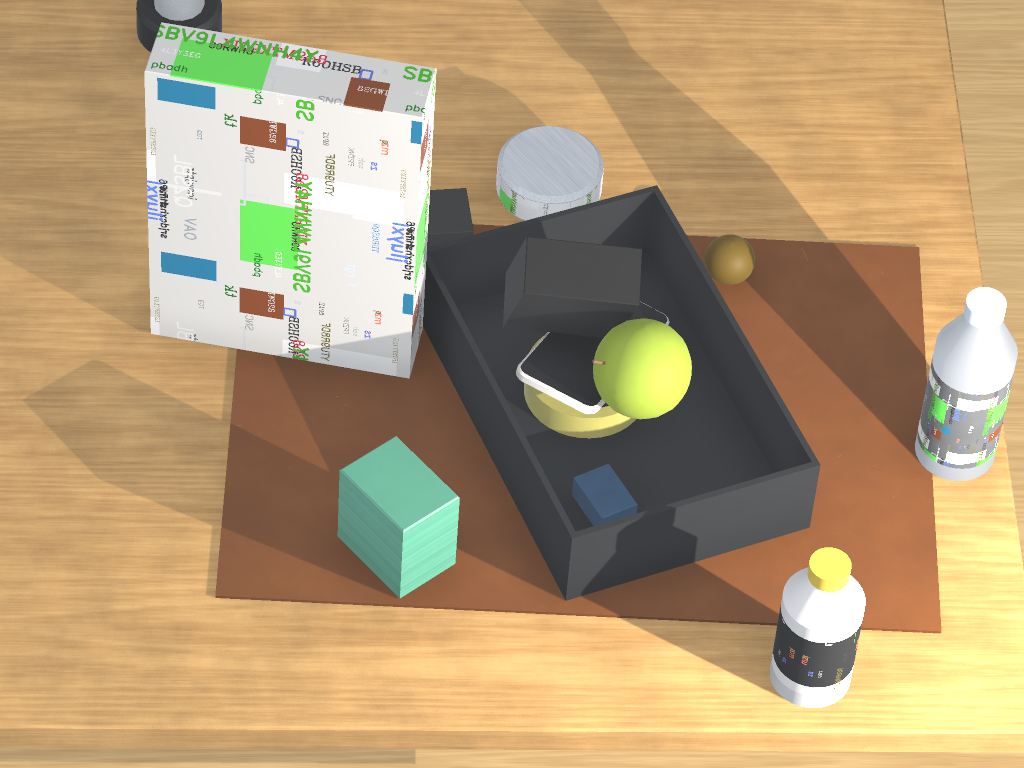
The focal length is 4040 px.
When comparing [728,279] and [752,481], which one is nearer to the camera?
[752,481]

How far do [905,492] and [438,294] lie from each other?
0.386 meters

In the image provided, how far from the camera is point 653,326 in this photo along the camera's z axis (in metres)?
3.009

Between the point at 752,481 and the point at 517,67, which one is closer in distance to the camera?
the point at 752,481

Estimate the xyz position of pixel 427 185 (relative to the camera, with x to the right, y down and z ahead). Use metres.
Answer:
(-0.063, -0.148, 3.004)

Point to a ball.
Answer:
[729,259]

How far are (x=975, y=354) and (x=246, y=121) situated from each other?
56.3 centimetres

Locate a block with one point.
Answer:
(603, 496)

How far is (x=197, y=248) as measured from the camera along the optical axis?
304.5 centimetres

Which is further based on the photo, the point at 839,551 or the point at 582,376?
the point at 582,376

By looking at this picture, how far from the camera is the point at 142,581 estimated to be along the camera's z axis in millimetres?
2980

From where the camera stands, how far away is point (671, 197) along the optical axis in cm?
325.8

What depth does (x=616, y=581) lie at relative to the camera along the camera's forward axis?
2992mm

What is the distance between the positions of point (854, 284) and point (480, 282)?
30.0 centimetres

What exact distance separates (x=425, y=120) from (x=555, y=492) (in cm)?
31.7

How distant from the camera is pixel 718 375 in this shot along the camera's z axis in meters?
3.128

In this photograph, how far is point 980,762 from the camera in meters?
3.701

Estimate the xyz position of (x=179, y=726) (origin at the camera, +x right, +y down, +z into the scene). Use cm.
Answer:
(-23.9, 24.6, 289.8)

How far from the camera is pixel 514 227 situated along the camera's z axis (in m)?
3.122
